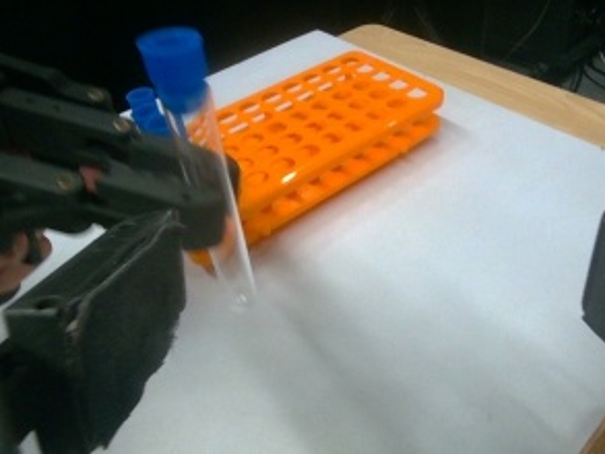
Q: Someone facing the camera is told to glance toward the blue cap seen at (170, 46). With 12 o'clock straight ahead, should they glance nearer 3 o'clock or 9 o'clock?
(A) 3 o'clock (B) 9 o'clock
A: A
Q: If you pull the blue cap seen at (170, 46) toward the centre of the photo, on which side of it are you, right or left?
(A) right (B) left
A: A
